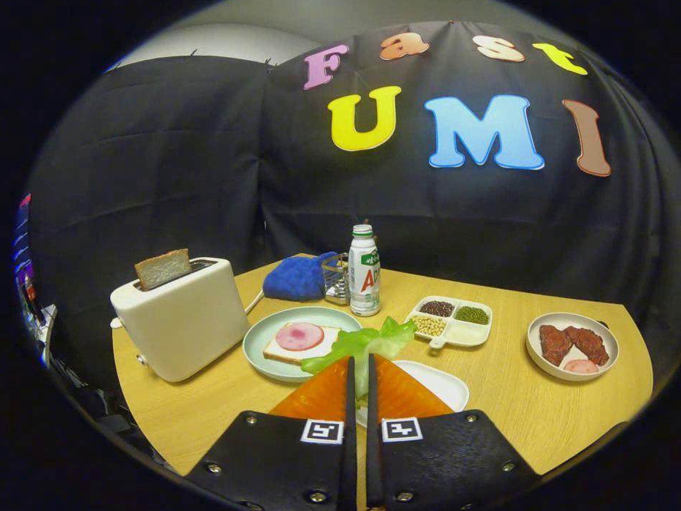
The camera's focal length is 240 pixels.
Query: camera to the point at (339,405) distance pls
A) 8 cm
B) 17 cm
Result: A
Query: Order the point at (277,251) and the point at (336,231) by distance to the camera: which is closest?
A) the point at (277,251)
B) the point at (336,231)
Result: B
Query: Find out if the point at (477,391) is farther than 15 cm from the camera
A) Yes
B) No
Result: A
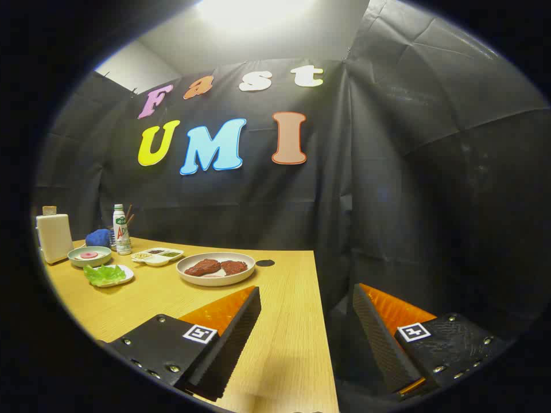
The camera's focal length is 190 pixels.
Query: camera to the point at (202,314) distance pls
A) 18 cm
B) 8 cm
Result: B
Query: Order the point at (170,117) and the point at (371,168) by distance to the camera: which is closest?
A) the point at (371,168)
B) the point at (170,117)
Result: A
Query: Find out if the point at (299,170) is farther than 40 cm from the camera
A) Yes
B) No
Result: A
